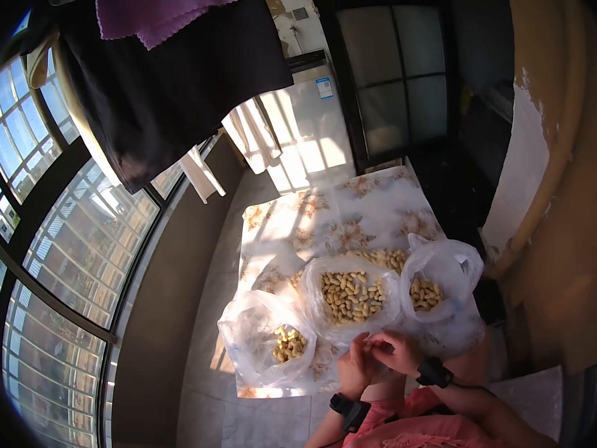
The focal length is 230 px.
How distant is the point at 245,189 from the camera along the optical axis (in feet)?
6.392

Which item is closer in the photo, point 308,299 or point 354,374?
point 354,374

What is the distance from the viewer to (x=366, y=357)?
0.365 m

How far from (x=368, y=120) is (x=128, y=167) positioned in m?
1.240

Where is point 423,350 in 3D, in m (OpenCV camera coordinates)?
(0.250, 0.262, 0.363)

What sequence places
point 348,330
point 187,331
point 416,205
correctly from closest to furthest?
point 348,330
point 416,205
point 187,331

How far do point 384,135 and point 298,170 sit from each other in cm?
57.4

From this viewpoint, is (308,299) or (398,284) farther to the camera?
(308,299)

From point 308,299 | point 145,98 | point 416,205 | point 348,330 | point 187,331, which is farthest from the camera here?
point 187,331

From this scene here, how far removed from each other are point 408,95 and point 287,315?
52.35 inches

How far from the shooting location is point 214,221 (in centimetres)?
162.3

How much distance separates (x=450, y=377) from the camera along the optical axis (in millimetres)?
264

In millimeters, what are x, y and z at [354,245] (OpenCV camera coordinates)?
(150, 58, 603)

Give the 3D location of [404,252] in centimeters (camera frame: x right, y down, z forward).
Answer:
(26.1, 7.3, 52.1)

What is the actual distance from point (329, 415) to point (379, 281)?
0.326 m

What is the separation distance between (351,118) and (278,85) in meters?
0.820

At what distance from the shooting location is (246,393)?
1.405 feet

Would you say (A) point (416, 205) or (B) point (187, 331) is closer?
(A) point (416, 205)

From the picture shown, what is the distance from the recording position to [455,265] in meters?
0.458

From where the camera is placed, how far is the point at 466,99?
121.3 cm

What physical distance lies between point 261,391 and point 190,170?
935mm

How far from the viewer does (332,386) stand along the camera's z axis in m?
0.398

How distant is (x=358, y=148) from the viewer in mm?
1307
